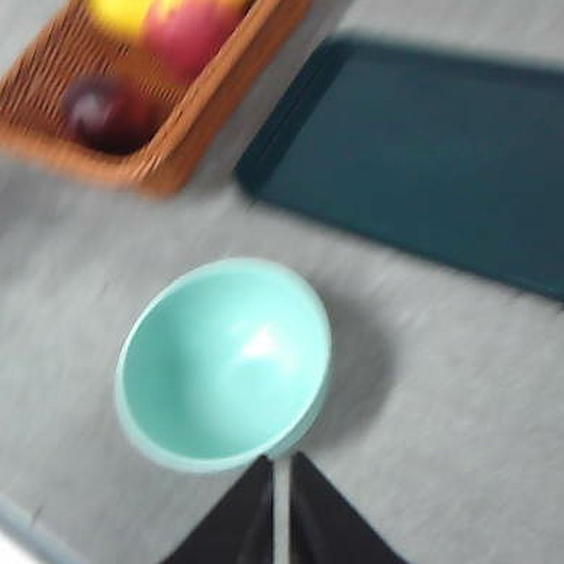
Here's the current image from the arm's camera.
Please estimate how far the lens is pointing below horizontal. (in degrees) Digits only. 54
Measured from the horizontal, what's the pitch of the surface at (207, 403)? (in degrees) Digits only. 22
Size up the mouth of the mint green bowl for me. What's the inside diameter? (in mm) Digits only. 114
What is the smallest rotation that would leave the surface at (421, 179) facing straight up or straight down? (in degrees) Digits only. 1
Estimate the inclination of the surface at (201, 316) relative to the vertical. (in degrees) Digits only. 23
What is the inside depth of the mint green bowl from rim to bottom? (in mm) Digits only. 53
